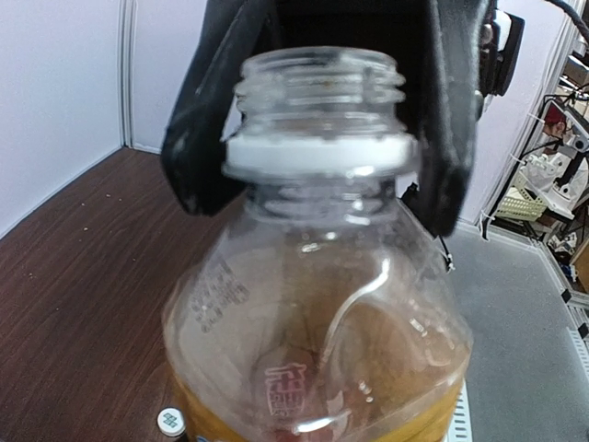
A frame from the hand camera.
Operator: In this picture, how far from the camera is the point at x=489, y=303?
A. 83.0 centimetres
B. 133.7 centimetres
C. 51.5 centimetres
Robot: C.
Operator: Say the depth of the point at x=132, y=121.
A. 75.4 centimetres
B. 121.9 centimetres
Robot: A.
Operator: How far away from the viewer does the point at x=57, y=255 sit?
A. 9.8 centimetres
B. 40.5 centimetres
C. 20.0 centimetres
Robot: B.
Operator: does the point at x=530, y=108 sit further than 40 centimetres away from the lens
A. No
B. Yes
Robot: B.
